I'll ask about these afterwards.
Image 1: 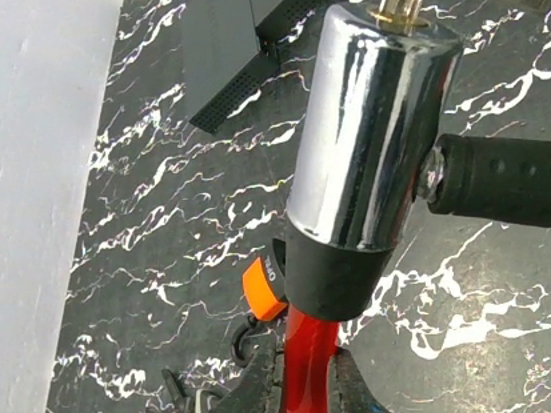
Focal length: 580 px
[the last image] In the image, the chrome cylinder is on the right.
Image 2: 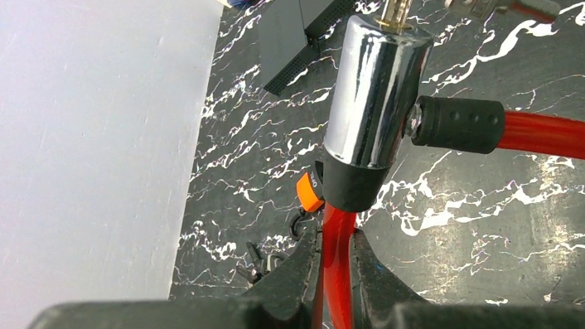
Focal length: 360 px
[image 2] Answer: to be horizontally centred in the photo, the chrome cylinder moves left.
